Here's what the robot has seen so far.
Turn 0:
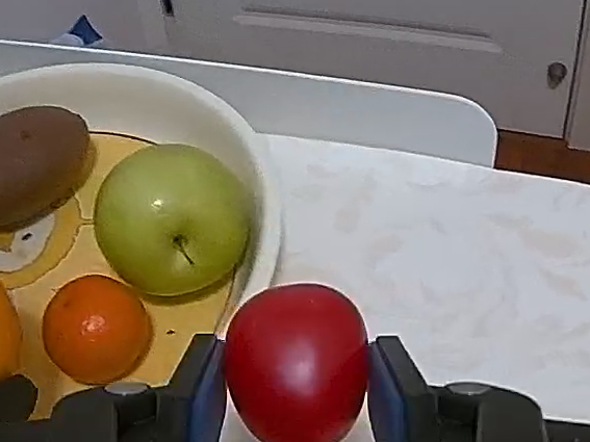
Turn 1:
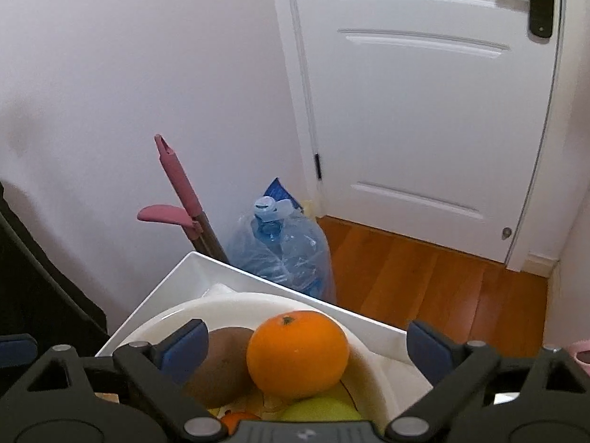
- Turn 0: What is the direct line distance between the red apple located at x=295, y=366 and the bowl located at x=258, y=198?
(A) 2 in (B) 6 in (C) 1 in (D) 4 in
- (B) 6 in
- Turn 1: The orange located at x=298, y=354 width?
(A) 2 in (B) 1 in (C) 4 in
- (A) 2 in
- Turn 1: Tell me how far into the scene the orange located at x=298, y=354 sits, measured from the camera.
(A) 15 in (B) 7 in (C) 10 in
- (B) 7 in
